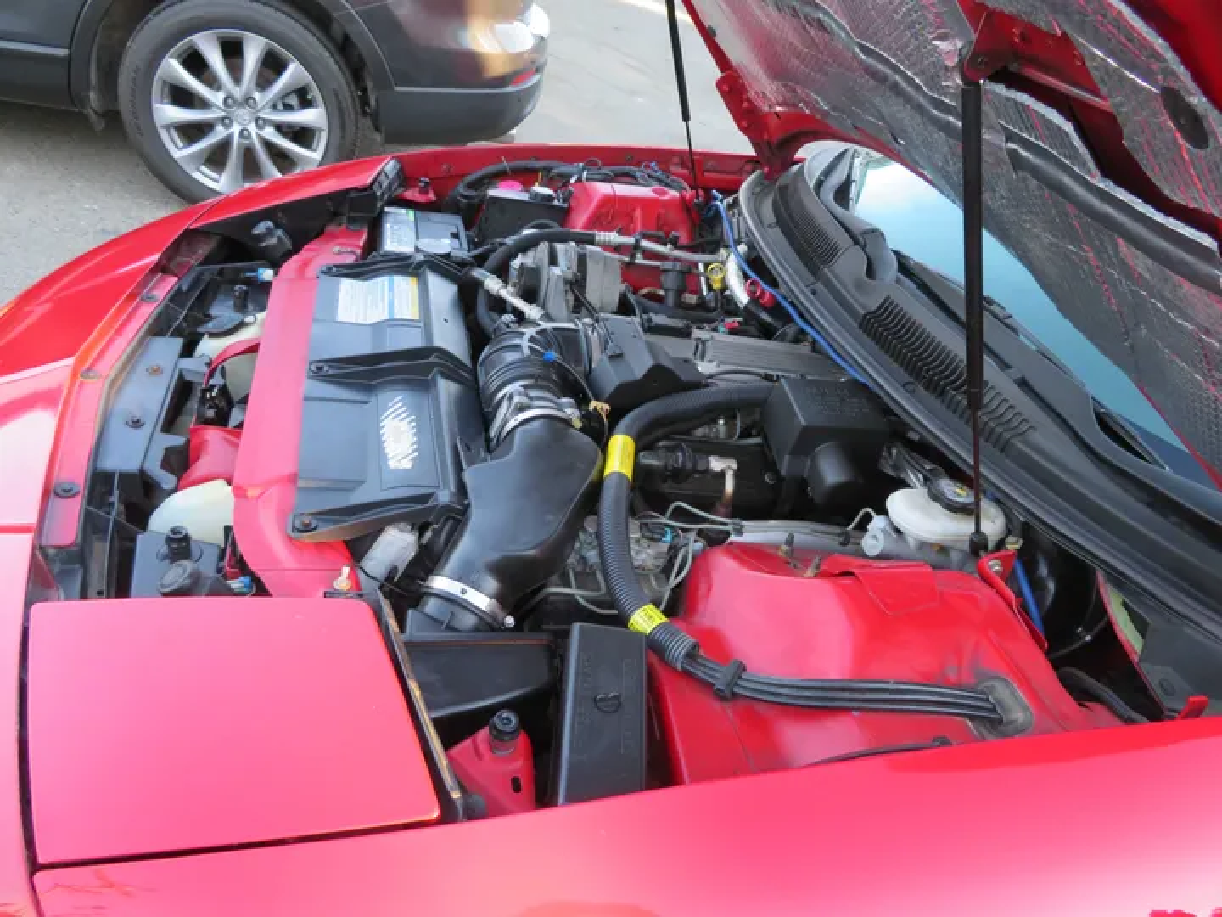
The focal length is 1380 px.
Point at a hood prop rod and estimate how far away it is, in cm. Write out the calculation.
Position in the image: (973, 286)
Endpoints: (966, 75), (980, 554)
Span in the image = √((980 - 966)² + (554 - 75)²) = 479 px
Physical span ≈ 45.5 cm
Depth = focal length × physical span / span in the image = 1380 × 45.5 / 479 = 131.1 cm
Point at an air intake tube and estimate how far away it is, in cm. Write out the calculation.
Position in the image: (520, 481)
Endpoints: (469, 630), (564, 328)
Span in the image = √((564 - 469)² + (630 - 328)²) = 317 px
Physical span ≈ 34.1 cm
Depth = focal length × physical span / span in the image = 1380 × 34.1 / 317 = 148.4 cm
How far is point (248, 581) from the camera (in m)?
1.384
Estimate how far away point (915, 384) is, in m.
1.621
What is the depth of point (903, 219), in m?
1.906
